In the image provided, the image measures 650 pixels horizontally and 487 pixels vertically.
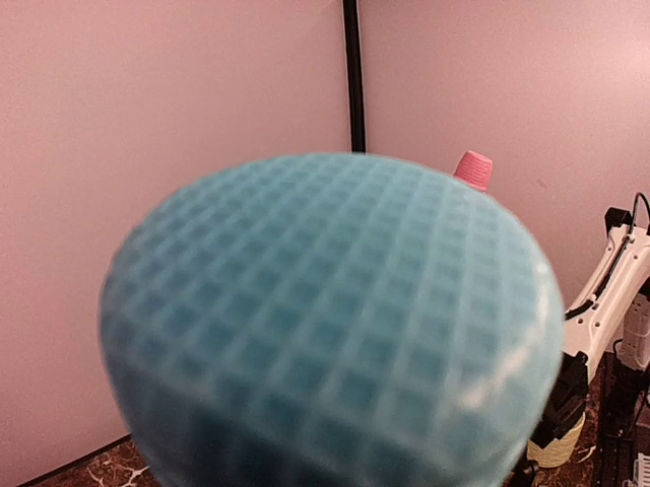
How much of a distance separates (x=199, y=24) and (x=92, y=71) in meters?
0.227

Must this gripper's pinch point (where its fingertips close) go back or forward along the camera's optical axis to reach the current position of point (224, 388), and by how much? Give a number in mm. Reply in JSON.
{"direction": "back", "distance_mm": 48}

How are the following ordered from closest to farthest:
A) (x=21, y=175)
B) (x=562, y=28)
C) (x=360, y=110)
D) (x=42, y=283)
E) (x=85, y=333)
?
(x=21, y=175) → (x=42, y=283) → (x=85, y=333) → (x=562, y=28) → (x=360, y=110)

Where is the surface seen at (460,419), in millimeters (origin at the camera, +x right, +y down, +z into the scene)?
(20, 24, 42)

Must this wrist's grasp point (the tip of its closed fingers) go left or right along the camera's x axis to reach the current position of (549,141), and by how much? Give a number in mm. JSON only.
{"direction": "right", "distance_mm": 523}

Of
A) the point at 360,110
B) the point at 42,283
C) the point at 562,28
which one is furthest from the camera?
the point at 360,110

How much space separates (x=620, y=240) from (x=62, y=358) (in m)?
0.796

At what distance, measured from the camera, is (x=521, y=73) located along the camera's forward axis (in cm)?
63.5

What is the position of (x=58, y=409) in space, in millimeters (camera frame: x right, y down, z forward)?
(-440, 280, 435)

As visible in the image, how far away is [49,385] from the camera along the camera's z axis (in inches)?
16.74

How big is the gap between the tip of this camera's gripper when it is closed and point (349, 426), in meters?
0.059

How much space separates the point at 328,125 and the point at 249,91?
0.882ft

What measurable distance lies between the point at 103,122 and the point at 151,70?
0.124 m

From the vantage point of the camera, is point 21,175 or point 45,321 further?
point 45,321

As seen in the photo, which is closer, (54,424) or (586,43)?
(54,424)

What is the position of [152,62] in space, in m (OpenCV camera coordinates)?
(-0.277, -0.310, 0.491)

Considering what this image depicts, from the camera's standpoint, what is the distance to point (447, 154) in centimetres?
82.0

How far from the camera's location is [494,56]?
2.176 ft

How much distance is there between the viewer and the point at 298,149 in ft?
2.627

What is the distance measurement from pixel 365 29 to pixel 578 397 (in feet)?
3.234

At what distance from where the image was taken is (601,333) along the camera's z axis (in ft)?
0.821

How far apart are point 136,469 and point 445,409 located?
0.075 metres

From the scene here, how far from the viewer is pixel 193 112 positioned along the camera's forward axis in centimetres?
57.6

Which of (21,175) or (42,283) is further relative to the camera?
(42,283)

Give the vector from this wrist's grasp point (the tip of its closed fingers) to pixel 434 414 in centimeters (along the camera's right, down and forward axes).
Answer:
(1.4, -3.1, -5.1)

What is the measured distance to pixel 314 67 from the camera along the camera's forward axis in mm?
795

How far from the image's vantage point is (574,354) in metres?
0.245
